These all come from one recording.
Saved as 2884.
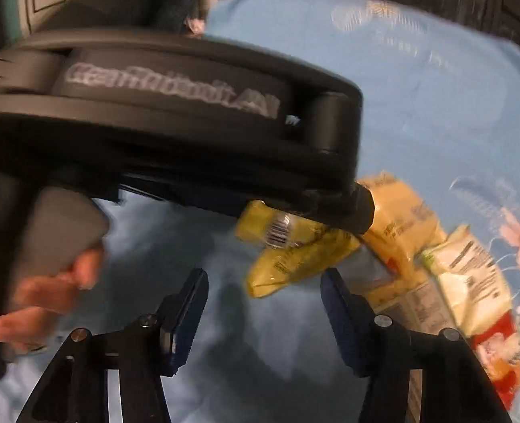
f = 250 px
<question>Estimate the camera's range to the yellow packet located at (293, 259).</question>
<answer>0.134 m</answer>
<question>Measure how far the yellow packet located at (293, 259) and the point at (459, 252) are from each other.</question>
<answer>0.124 m</answer>
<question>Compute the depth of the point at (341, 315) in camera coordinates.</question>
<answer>0.087 m</answer>
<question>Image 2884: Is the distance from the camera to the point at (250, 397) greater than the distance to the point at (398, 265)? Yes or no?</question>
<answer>No</answer>
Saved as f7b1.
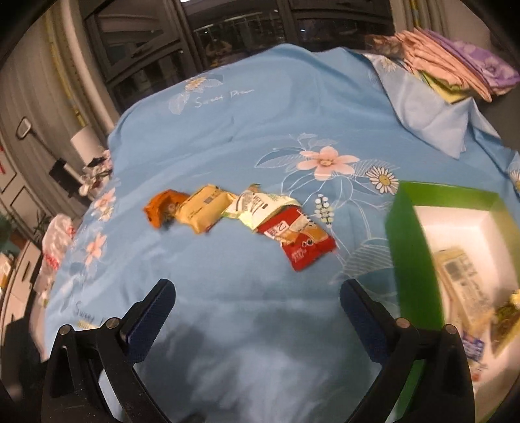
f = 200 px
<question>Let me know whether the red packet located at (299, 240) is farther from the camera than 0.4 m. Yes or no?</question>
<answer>No</answer>
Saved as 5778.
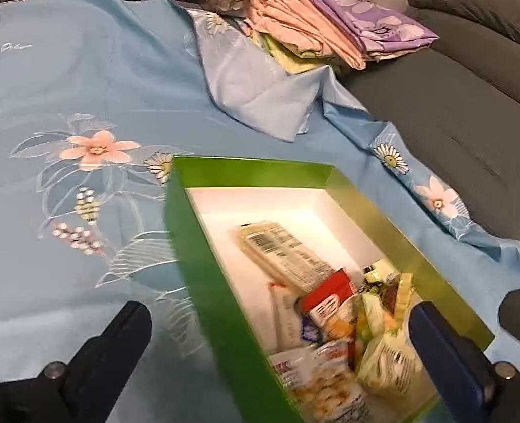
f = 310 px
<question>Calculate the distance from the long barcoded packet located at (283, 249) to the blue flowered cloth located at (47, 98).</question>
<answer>0.480 m</answer>
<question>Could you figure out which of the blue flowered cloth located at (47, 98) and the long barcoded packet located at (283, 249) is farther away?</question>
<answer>The blue flowered cloth</answer>
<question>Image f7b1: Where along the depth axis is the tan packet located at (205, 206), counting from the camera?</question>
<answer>0.285 m</answer>
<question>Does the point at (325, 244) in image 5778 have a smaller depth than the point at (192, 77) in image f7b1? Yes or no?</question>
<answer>Yes</answer>
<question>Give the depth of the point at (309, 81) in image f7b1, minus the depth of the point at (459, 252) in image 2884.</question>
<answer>0.283 m</answer>
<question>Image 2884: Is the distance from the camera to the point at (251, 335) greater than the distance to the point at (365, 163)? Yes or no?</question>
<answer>No</answer>
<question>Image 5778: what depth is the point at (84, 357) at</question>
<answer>0.071 m</answer>
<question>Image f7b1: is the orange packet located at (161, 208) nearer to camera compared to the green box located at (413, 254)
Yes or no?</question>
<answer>No</answer>
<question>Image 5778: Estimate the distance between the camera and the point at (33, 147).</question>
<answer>0.333 m</answer>
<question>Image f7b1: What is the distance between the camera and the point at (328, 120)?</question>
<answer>0.421 m</answer>
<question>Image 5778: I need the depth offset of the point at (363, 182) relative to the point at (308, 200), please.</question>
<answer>0.115 m</answer>
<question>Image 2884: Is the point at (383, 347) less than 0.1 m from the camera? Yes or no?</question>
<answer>Yes</answer>
